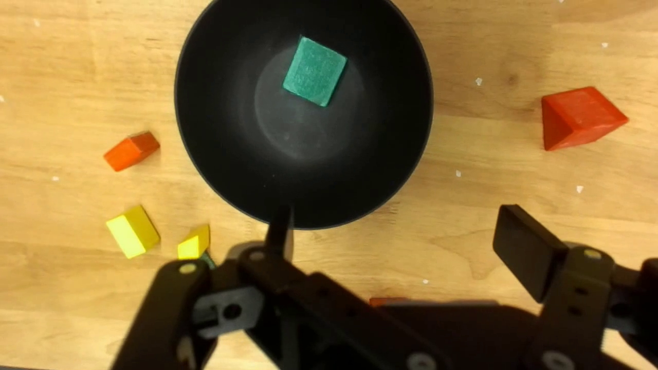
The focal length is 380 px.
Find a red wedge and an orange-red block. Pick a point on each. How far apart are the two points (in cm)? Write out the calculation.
Red wedge: at (580, 115), depth ≈ 27.9 cm
Orange-red block: at (131, 151), depth ≈ 29.3 cm
Difference in the image plane ≈ 33.9 cm
Depth difference = 29.3 - 27.9 = 1.4 cm
Straight-line distance = sqrt(difference in the image plane^2 + depth difference^2) = sqrt(33.9^2 + 1.4^2) = 33.9 cm
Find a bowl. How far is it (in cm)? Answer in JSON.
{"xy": [303, 138], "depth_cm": 31.5}
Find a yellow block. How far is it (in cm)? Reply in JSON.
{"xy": [133, 231], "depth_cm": 31.9}
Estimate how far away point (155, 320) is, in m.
0.09
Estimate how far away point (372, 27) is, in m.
0.26
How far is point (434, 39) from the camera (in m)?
0.29
